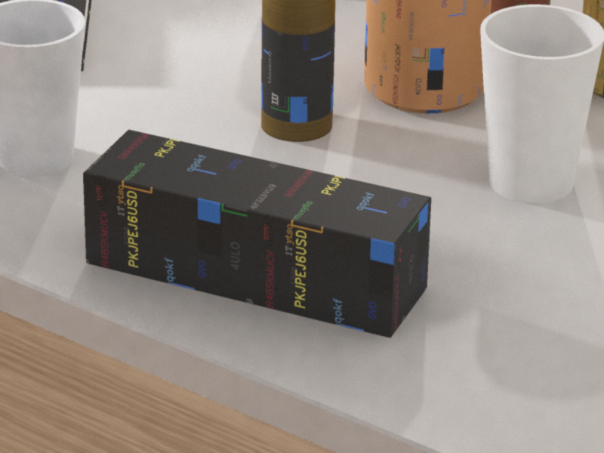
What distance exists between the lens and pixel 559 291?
4.838 ft

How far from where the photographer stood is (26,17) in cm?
158.9

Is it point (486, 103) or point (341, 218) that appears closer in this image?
point (341, 218)

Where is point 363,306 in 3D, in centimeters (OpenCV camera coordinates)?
(3.6, 4.7, 142.3)

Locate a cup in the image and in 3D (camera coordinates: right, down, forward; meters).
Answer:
(38, 85), at (-0.169, -0.090, 1.545)

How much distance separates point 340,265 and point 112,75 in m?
0.361

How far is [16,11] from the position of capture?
1.585 meters

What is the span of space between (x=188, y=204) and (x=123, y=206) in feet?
0.148

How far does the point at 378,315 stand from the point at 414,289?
3.9 cm

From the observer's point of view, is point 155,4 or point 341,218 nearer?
point 341,218

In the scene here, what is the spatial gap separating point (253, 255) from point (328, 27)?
226 mm

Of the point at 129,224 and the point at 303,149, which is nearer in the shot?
the point at 129,224

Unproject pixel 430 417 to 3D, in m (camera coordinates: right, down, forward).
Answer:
(0.073, 0.107, 1.358)

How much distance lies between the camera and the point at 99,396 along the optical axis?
2.850m

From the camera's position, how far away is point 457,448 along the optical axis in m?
1.333

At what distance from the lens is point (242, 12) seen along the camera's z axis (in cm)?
180.6

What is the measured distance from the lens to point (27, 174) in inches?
62.43

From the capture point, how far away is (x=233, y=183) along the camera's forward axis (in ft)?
4.761
